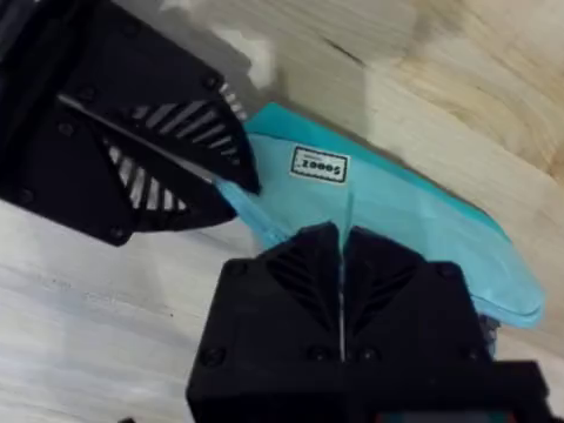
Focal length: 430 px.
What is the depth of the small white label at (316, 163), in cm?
25.0
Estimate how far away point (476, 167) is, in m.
0.320
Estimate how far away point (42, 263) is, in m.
0.288
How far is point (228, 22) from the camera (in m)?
0.256
